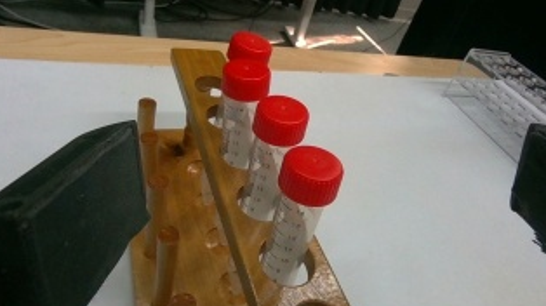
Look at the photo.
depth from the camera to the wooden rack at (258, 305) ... 13.1 cm
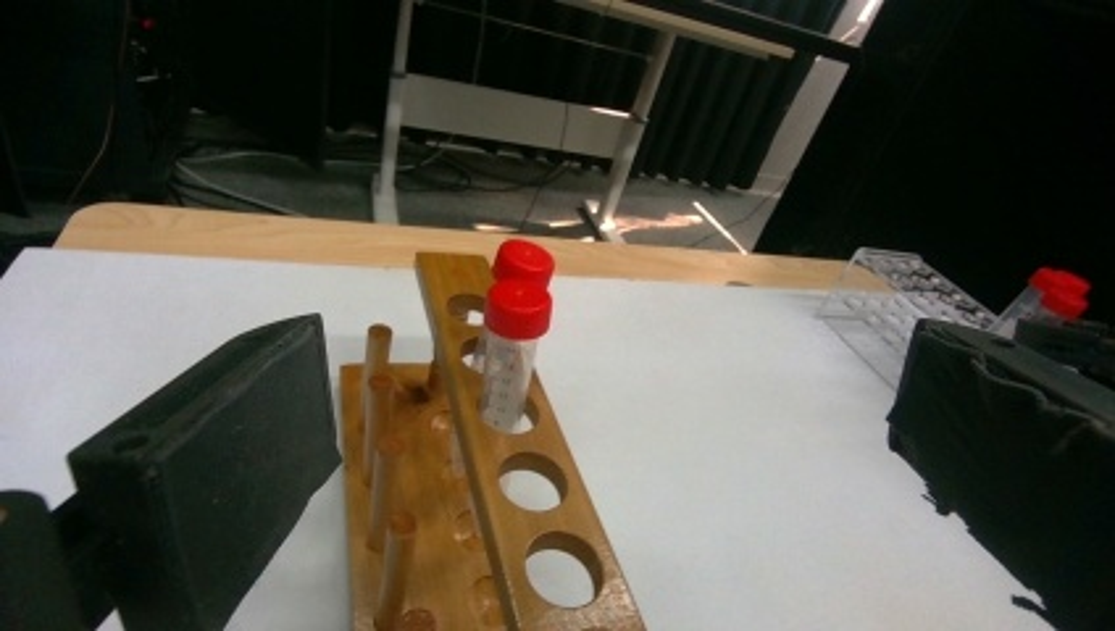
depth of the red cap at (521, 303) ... 17.6 cm
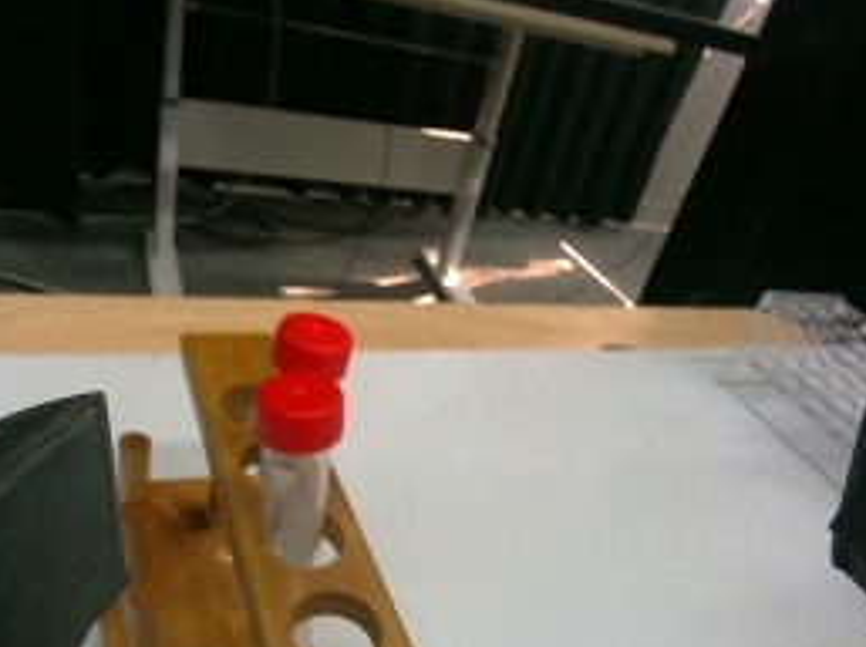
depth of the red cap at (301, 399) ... 17.0 cm
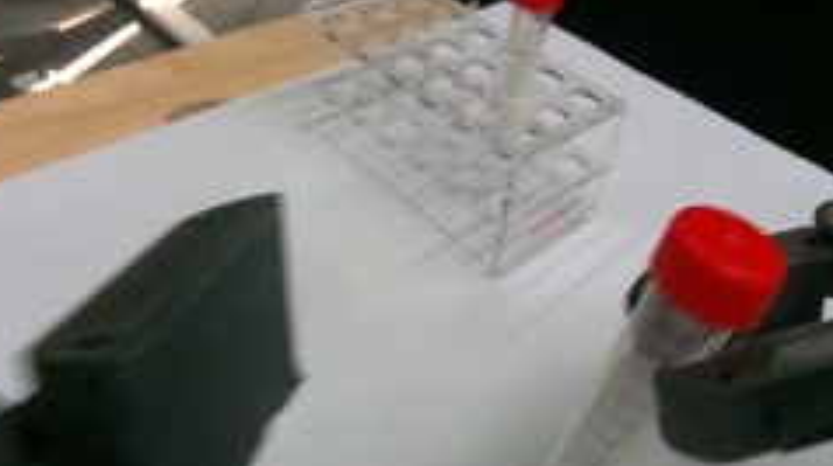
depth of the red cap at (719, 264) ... 12.1 cm
